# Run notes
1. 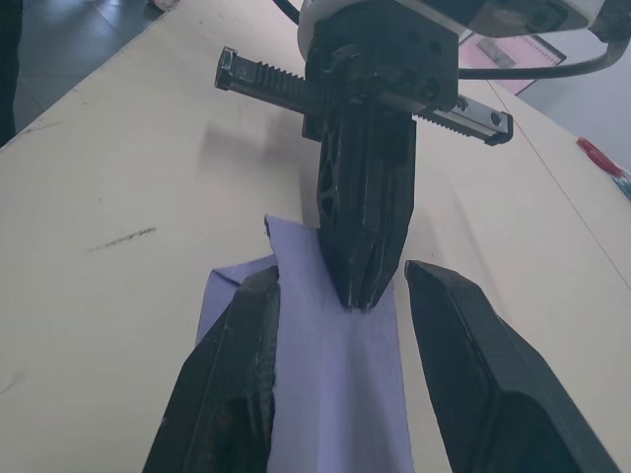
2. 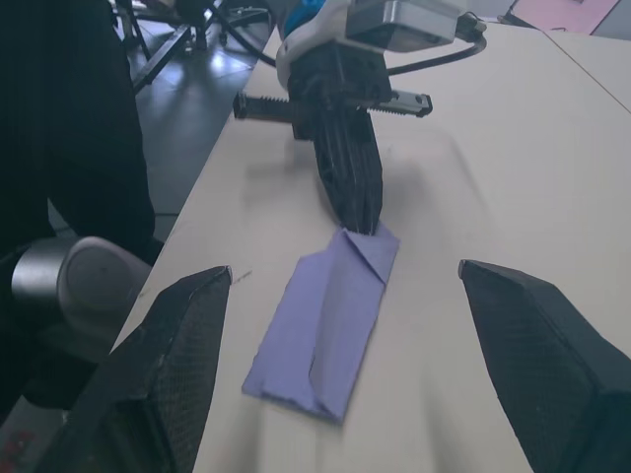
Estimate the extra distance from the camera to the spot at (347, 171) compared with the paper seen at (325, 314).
My estimate is 27 mm.
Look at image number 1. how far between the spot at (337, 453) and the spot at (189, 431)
Straight line: 64 mm.
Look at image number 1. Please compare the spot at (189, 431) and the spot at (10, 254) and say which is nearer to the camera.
The spot at (189, 431) is nearer the lens.
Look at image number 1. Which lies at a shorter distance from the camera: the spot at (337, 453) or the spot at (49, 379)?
It looks like the spot at (49, 379) is nearer.
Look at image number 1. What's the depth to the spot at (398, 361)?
It's about 135 mm away.
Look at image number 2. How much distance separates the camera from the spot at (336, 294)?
Roughly 183 mm.
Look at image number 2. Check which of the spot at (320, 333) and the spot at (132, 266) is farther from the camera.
My answer is the spot at (132, 266).
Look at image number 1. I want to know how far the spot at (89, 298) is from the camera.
About 98 mm.
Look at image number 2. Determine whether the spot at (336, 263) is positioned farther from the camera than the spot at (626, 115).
no
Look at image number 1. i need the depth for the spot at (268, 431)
68 mm from the camera.
